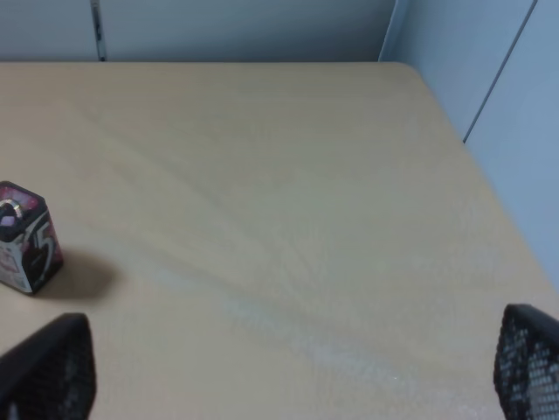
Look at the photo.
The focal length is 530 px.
Between the point at column 341, row 332 and the point at column 432, row 125, the one closer to the camera is the point at column 341, row 332.
Judging by eye, the small black bottle at pixel column 26, row 238 is three hundred seventy-seven millimetres from the camera.
The point at column 509, row 24 is farther from the camera than the point at column 100, row 303 by one hundred sixteen millimetres.
